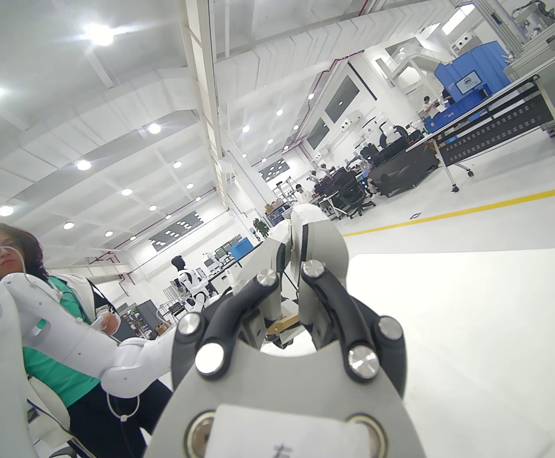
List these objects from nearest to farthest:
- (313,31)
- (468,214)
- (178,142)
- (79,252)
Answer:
(468,214), (313,31), (178,142), (79,252)

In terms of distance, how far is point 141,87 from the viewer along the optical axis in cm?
275.0

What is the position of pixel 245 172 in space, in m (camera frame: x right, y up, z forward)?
(-0.915, 1.296, 5.856)

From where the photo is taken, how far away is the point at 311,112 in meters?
6.716

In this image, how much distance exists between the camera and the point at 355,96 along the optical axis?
6.191m

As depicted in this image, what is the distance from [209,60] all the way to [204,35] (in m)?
0.363

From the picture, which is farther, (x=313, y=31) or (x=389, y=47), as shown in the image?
(x=389, y=47)

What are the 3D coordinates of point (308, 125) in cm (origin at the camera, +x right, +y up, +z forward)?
(102.5, 306.6, 685.3)

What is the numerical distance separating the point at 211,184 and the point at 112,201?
2891mm

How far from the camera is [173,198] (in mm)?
6116

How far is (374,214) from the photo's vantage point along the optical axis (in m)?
3.959

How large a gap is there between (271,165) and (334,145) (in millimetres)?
2184

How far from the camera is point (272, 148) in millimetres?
6730

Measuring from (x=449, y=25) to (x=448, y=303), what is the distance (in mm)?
7943

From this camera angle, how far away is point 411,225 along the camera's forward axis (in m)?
2.472

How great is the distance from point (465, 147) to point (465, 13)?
5.390 meters

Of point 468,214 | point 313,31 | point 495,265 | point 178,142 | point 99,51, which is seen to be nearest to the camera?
point 495,265

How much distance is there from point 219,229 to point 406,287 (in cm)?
671.9

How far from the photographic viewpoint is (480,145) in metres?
2.020

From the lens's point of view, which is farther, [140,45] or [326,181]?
[326,181]

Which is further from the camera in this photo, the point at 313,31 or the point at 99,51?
the point at 313,31

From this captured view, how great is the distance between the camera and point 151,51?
263.0 centimetres

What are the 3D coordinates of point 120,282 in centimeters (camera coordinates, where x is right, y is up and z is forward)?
(-482.2, -198.0, 607.5)
